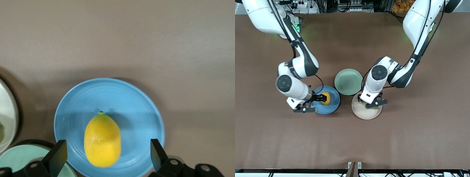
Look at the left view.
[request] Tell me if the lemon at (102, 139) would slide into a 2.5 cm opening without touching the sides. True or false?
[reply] false
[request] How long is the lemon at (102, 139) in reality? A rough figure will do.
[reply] The actual length of the lemon at (102, 139) is close to 9 cm.
